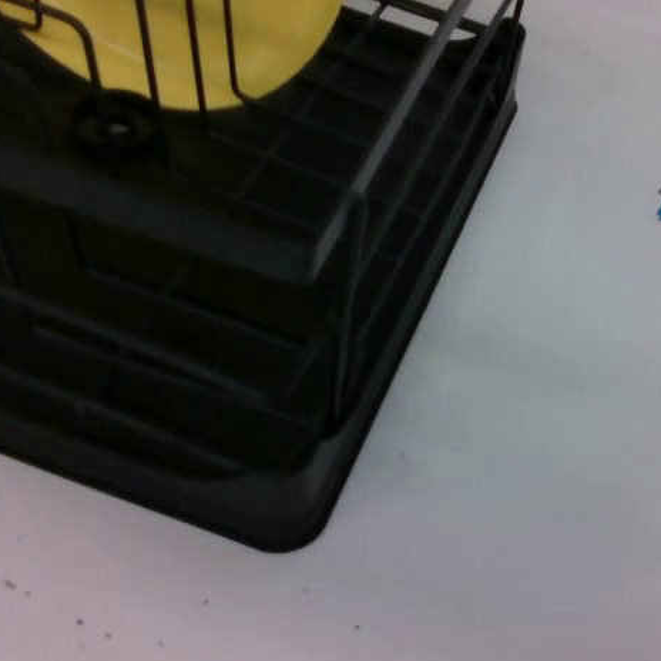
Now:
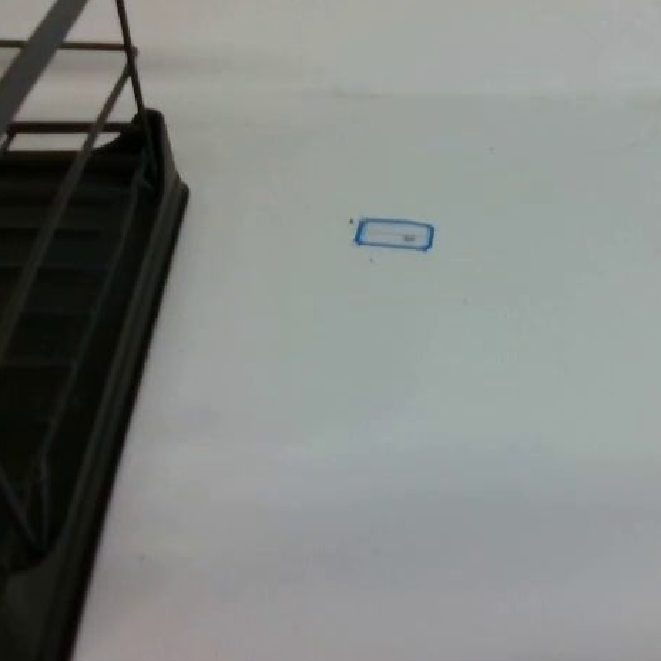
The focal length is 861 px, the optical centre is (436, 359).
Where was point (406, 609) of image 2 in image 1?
[615, 593]
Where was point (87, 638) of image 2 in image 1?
[345, 508]
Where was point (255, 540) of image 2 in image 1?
[498, 476]
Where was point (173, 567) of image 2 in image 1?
[425, 473]
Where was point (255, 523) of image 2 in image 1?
[501, 460]
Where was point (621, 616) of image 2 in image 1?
out of view
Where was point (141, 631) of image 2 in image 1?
[389, 520]
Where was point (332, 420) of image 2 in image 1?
[591, 389]
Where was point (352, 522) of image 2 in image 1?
[586, 493]
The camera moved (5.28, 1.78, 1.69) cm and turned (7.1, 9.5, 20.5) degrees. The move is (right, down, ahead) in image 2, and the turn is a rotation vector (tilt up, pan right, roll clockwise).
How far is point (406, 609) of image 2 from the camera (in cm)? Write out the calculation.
Match in image 1: (615, 593)
Lens distortion: small
With the camera's turn undone = (615, 593) rotated by (-7.1, -9.5, -20.5) degrees = (566, 647)
Disparity in x = 566 − 406 = 160 px
Pixels from centre = 566 − 436 = 130 px
Depth = (focal length × move right − pixels from centre × move ahead) / disparity = (861 × 5.28 − 130 × 1.69) / 160 = (4546.08 − 219.7) / 160 = 4326.38 / 160 = 27.0 cm
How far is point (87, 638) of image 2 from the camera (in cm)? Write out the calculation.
Match in image 1: (345, 508)
Lens distortion: small
With the camera's turn undone = (345, 508) rotated by (-7.1, -9.5, -20.5) degrees = (276, 675)
Disparity in x = 276 − 87 = 189 px
Pixels from centre = 276 − 436 = -160 px
Depth = (focal length × move right − pixels from centre × move ahead) / disparity = (861 × 5.28 − (-160) × 1.69) / 189 = (4546.08 − (-270.4)) / 189 = 4816.48 / 189 = 25.5 cm
